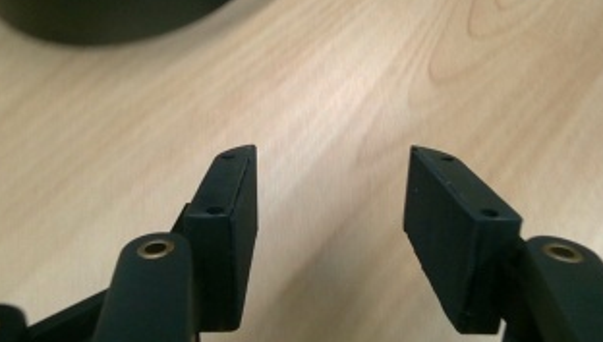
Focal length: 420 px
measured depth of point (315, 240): 5.3 inches
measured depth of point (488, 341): 4.7 inches
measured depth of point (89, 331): 2.6 inches
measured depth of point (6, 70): 6.7 inches
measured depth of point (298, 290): 5.0 inches
